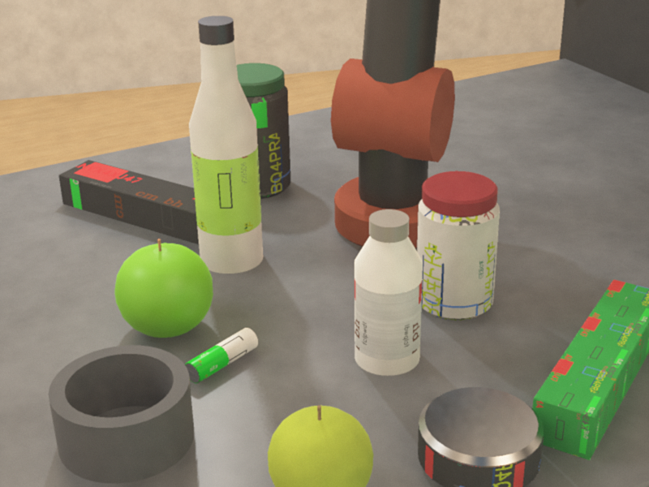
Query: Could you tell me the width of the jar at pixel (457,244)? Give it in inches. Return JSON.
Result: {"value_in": 2.6}
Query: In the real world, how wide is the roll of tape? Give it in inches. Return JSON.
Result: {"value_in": 3.7}
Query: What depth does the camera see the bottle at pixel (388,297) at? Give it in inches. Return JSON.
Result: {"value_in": 30.8}
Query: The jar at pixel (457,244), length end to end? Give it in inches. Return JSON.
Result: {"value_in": 4.9}
